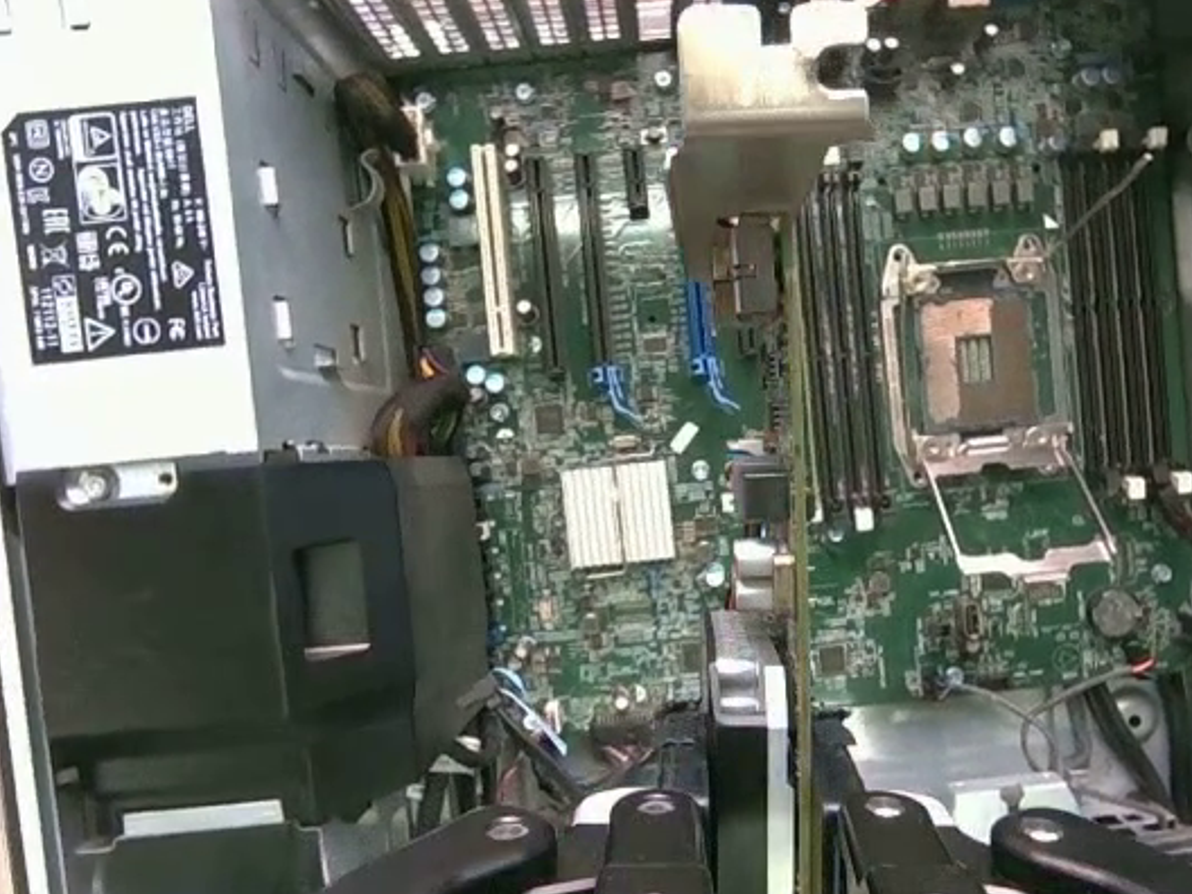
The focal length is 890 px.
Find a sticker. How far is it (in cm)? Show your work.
Location: (107, 181)
Endpoints: (100, 110), (126, 354)
Apparent span = sqrt((126 - 100)^2 + (354 - 110)^2) = 245 px
Real span ≈ 6.3 cm
Distance from the camera = focal length * real span / apparent span = 890 * 6.3 / 245 = 22.9 cm
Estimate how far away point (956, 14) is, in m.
0.354
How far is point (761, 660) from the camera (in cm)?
14.0
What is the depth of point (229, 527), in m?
0.230
